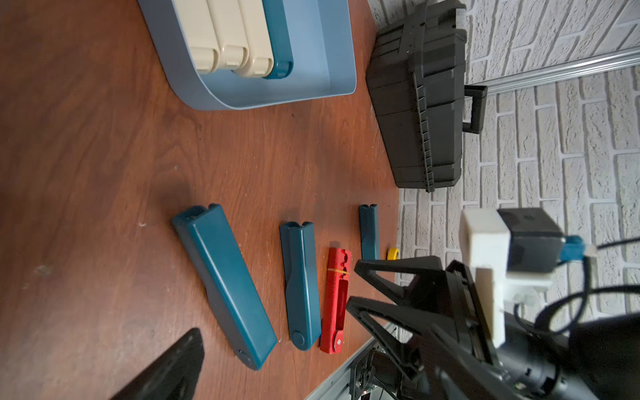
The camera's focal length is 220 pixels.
(1) To aim at the shallow light blue tray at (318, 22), where should the TCP go, across and up or down (mm)? No need to be exact.
Solution: right 4 and up 161
(2) How far forward must the end effector still travel before its fingertips draw even with the shallow light blue tray (mm)? No need to be exact. Number only.
Solution: 333
